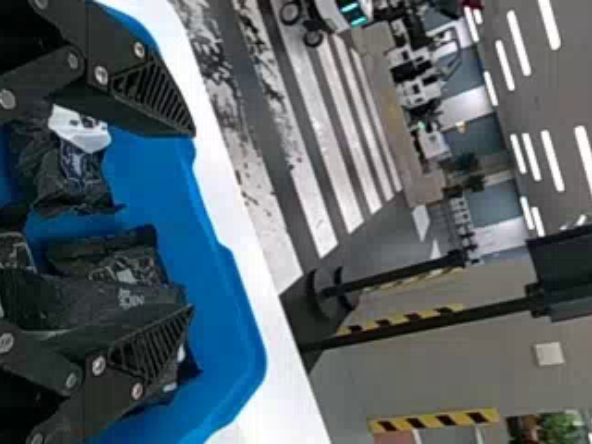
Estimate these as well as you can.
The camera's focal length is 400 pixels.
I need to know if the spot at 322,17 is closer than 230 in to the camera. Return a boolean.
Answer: true
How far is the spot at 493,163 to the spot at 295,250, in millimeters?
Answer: about 11748 mm
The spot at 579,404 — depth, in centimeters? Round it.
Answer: about 205 cm
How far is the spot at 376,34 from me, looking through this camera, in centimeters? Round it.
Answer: about 649 cm
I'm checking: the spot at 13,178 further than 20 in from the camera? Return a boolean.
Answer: false
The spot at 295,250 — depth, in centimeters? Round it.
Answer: about 240 cm
